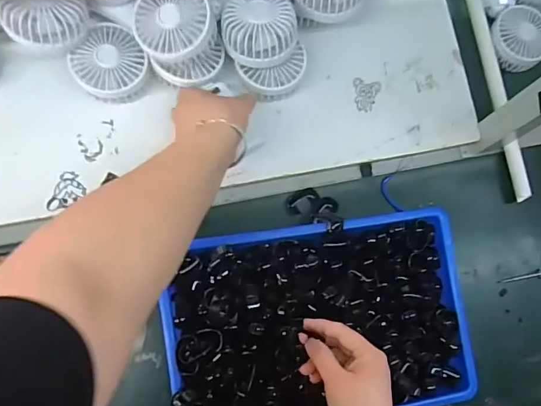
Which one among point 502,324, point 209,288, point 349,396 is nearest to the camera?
point 349,396

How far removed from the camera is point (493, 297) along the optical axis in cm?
60.1

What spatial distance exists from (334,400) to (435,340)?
0.198 metres

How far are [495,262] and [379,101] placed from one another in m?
0.283

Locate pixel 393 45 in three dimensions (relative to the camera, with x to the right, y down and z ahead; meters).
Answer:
(0.172, -0.213, 0.632)

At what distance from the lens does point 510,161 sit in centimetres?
62.0

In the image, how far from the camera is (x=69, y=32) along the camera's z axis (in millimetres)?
535

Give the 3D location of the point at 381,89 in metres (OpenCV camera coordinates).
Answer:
(0.154, -0.151, 0.621)

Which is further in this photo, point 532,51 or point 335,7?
point 532,51

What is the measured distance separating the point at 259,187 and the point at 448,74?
0.306 m

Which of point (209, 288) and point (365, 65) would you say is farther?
point (365, 65)

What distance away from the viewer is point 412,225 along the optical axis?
561 millimetres

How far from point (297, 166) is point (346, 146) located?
0.073 meters

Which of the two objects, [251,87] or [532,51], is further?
[532,51]

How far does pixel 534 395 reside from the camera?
570 mm

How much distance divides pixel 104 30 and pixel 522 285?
63.0 cm

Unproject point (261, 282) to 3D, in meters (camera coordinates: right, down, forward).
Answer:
(-0.009, 0.101, 0.553)

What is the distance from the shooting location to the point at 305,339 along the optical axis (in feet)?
1.500

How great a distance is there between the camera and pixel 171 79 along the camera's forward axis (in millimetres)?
561

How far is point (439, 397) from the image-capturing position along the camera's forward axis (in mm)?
511

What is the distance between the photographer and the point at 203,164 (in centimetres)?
41.6

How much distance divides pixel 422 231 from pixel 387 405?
25.0 centimetres

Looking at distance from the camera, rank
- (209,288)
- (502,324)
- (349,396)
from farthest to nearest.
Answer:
(502,324) → (209,288) → (349,396)
